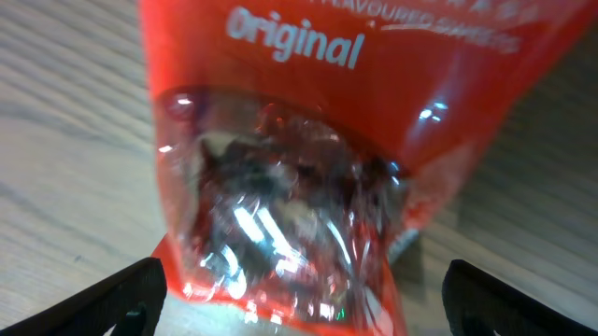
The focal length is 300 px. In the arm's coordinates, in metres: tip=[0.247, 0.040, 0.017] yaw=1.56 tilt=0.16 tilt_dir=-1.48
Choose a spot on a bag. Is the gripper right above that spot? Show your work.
Bag: pixel (333, 101)
Where the gripper would land: (302, 253)
Gap right in the image ≈ 0.006 m
Gap up in the image ≈ 0.049 m
Image right, in the arm's axes = (cos(yaw), sin(yaw)) = (cos(1.56), sin(1.56)) = (0.011, 1.000)
Image up, in the arm's axes = (-sin(yaw), cos(yaw)) = (-1.000, 0.011)
Move = gap right × image right + gap up × image up = 0.006 × (0.011, 1.000) + 0.049 × (-1.000, 0.011) = (-0.049, 0.007) m
New position = tip + move = (0.247, 0.040) + (-0.049, 0.007) = (0.198, 0.047) m
Distance to move = √((-0.049)² + 0.007²) = 0.049 m
Lined up (within 0.02 m)? 0.049 ≥ 0.02, so no
